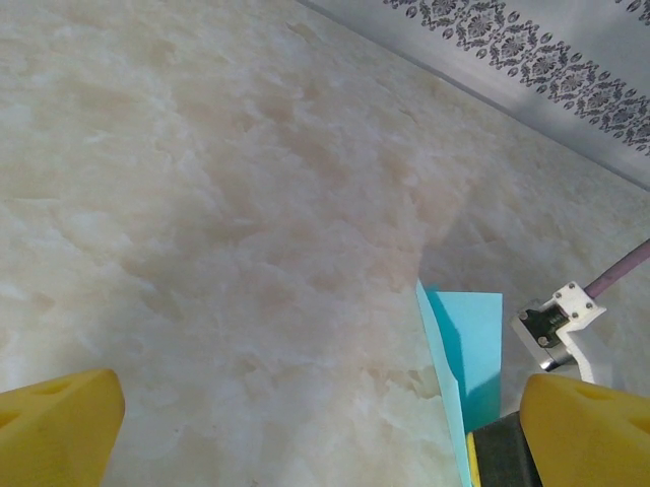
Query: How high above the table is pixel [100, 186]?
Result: 0.0 centimeters.
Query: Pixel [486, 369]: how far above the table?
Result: 4.2 centimeters.
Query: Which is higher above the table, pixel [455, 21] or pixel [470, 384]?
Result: Pixel [455, 21].
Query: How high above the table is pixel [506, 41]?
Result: 7.0 centimeters.
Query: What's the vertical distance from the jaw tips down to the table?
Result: 16.4 centimeters.
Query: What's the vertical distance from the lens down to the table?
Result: 25.3 centimeters.
